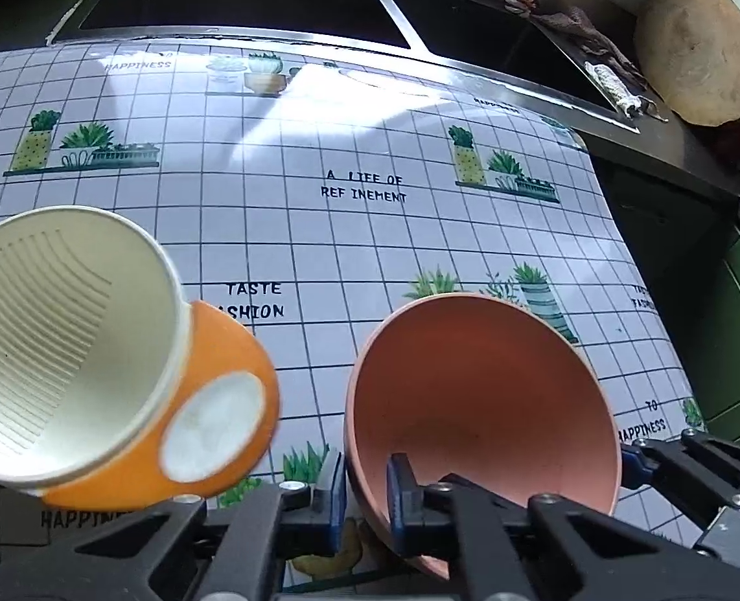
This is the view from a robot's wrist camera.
1. between pixel [688, 352] and pixel [490, 419] which is further from camera
Options: pixel [490, 419] | pixel [688, 352]
pixel [688, 352]
2. What's nearer the camera in this picture, pixel [437, 467] or pixel [695, 322]?
Options: pixel [437, 467] | pixel [695, 322]
pixel [437, 467]
3. Distance of pixel [688, 352] relative to pixel [437, 467]?
Options: 161.5 inches | 34.2 inches | 74.3 inches | 15.7 inches
34.2 inches
